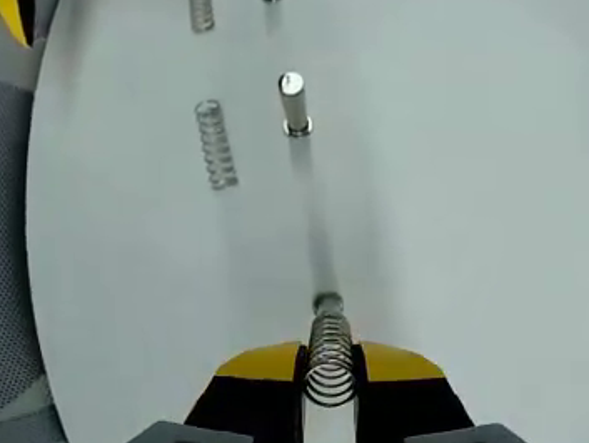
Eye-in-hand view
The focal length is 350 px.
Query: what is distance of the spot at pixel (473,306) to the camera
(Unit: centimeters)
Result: 18.2 centimeters
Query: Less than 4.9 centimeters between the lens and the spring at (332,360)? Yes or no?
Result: no
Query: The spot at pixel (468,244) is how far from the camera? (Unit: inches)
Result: 7.3 inches
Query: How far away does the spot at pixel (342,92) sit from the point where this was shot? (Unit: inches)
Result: 7.9 inches
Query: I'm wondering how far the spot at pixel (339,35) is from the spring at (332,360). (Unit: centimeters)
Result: 18.8 centimeters
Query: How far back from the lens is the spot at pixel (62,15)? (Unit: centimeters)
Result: 22.7 centimeters
